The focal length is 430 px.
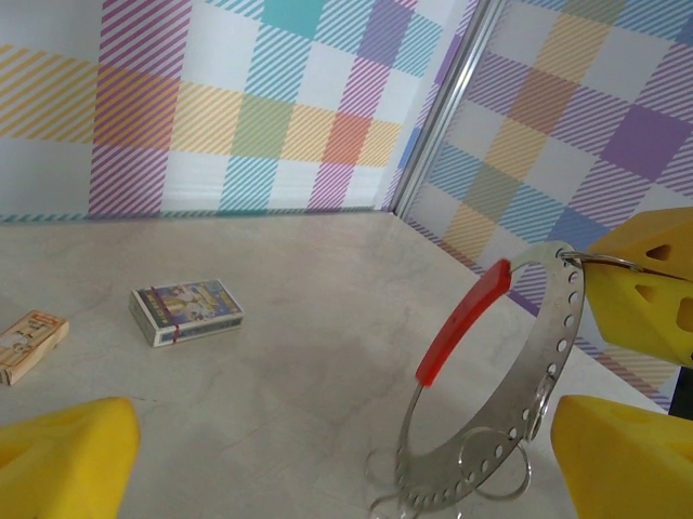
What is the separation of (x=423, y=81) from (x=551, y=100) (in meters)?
0.22

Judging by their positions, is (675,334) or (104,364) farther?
(104,364)

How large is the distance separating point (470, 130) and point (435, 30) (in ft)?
0.63

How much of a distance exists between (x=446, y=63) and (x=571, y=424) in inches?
32.72

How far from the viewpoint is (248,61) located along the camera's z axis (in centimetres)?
54.1

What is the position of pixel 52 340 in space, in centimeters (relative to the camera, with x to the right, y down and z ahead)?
(-21.9, 6.0, 32.0)

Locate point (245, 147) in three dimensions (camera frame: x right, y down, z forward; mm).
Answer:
(-136, -163, 610)

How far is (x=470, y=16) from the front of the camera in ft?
2.50

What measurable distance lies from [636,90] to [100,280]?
0.77 meters

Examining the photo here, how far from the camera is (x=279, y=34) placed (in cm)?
54.9

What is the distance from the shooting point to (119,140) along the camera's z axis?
0.49m

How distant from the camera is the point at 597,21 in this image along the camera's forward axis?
658 millimetres

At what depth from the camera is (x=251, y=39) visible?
20.80 inches

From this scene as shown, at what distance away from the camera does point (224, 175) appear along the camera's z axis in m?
0.61

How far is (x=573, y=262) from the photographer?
141mm

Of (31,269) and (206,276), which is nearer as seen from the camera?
(31,269)

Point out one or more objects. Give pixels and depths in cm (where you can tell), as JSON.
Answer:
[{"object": "red sleeve", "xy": [466, 319]}, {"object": "small tan block", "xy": [30, 344], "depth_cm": 30.5}, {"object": "printed card box", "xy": [186, 310], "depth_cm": 38.6}, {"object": "keyring", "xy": [547, 373]}]
